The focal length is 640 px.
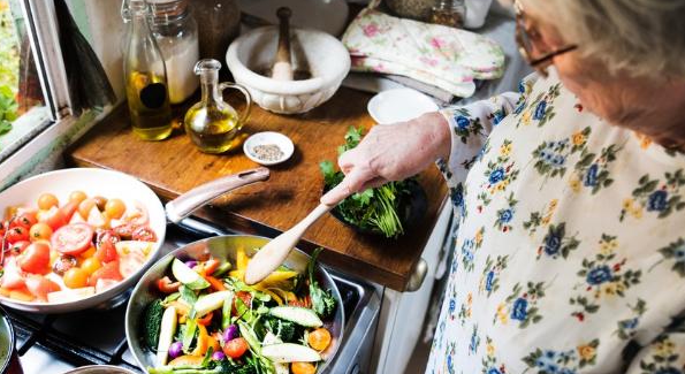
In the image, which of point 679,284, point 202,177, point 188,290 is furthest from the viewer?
point 202,177

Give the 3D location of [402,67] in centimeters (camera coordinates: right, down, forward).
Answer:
(14, -28, 149)

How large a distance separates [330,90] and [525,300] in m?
0.74

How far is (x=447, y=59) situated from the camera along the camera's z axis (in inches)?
60.6

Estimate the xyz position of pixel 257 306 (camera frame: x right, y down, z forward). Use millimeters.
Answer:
(-131, 184, 976)

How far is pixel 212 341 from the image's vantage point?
922mm

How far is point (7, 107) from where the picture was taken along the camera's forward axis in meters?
1.12

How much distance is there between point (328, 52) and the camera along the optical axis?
1.46 m

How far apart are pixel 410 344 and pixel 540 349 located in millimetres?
1058

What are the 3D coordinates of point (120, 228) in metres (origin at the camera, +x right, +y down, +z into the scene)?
(-0.38, 0.07, 1.07)

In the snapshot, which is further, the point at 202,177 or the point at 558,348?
the point at 202,177

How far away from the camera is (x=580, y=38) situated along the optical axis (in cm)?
54

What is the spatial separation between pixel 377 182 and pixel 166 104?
47 cm

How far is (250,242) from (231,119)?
295 millimetres

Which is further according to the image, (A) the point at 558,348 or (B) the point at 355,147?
(B) the point at 355,147

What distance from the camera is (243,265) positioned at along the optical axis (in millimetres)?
1031

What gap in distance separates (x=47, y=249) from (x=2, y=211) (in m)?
0.13

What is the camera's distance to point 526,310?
2.34 feet

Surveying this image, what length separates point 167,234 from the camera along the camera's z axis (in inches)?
44.1

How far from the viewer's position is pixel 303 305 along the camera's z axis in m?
0.99

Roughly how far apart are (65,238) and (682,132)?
88 cm

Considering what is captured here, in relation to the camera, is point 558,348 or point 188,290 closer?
point 558,348

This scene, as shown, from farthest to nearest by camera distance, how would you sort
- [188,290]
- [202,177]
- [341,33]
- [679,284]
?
1. [341,33]
2. [202,177]
3. [188,290]
4. [679,284]
